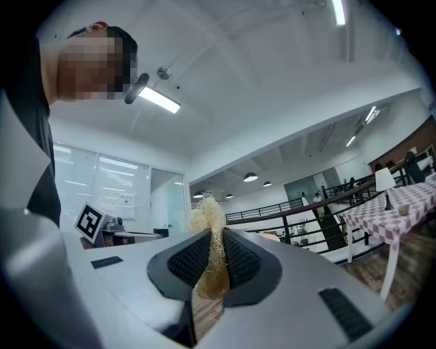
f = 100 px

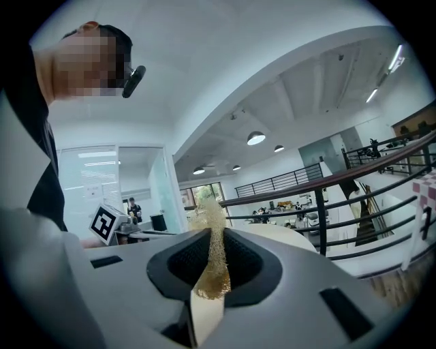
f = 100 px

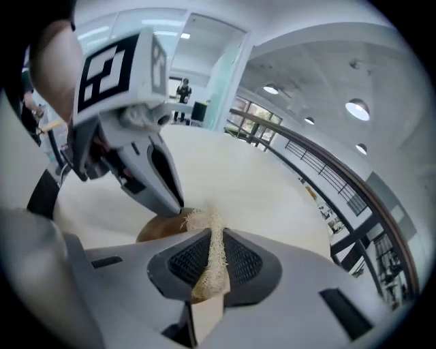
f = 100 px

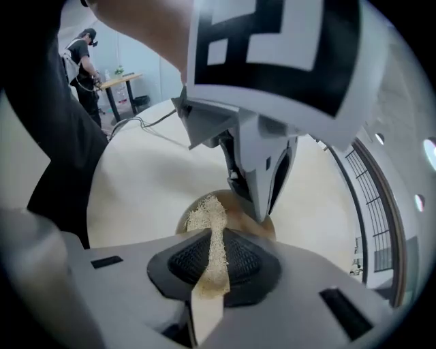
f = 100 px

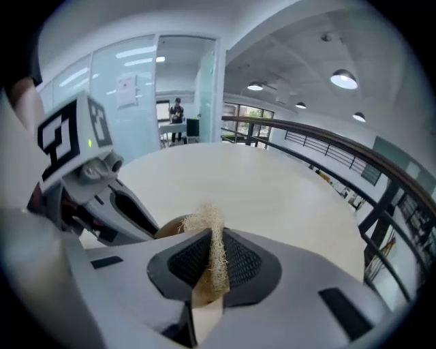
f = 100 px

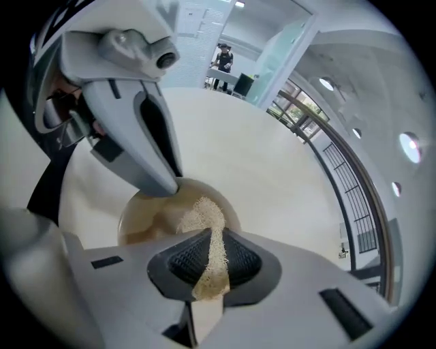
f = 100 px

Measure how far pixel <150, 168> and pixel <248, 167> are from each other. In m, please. About 0.19 m
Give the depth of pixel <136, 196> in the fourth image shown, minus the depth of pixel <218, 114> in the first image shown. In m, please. -2.49 m
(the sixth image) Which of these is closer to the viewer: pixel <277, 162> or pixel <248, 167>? Pixel <248, 167>
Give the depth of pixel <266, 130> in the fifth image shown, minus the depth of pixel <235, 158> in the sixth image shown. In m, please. 5.54 m
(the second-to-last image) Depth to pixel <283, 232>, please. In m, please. About 0.17 m
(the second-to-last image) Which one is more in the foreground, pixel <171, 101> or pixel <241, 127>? Pixel <171, 101>
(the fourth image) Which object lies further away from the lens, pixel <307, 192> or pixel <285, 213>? Pixel <307, 192>
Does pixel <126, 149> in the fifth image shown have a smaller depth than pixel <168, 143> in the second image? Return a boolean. True
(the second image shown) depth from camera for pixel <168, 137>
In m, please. About 2.10 m
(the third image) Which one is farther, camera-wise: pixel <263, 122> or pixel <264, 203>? Pixel <263, 122>
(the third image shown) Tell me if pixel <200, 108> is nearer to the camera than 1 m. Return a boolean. False
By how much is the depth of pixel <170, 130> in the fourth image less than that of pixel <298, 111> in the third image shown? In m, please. 2.88 m
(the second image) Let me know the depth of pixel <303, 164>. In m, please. About 4.98 m
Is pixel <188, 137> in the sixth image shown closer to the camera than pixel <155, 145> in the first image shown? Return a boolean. True
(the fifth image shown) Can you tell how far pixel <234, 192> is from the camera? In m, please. About 0.28 m
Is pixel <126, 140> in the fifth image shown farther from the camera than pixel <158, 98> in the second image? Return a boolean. False
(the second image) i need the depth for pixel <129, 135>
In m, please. About 1.54 m
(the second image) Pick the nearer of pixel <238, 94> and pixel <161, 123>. Pixel <238, 94>
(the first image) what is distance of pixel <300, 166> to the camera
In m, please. About 5.80 m
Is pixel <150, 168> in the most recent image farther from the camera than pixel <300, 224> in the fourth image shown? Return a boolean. False
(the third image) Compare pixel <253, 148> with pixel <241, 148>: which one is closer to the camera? Pixel <241, 148>
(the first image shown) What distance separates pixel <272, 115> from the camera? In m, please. About 1.73 m
